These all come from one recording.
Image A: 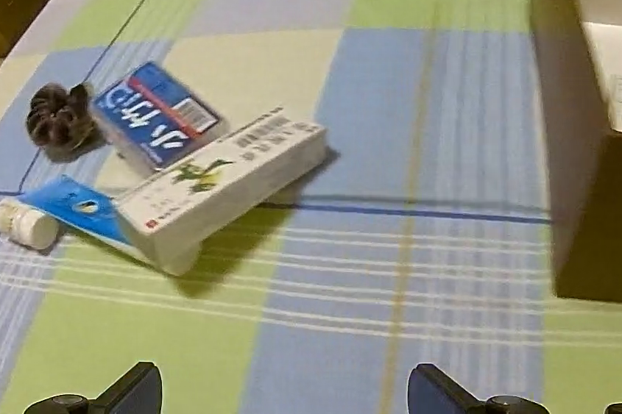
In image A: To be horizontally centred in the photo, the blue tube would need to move right.
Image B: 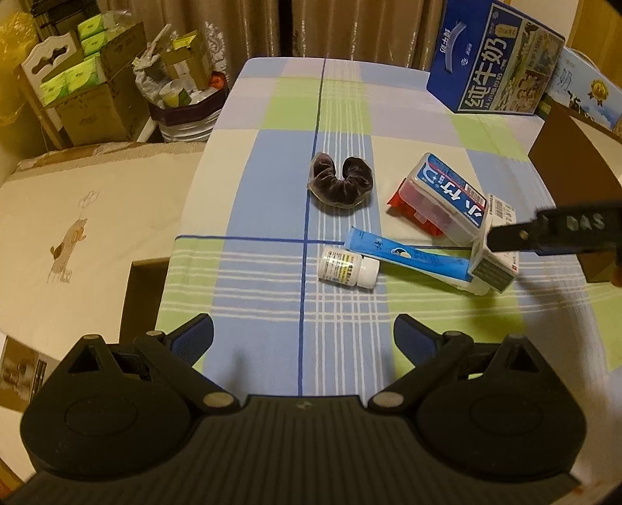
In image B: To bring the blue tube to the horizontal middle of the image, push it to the left.
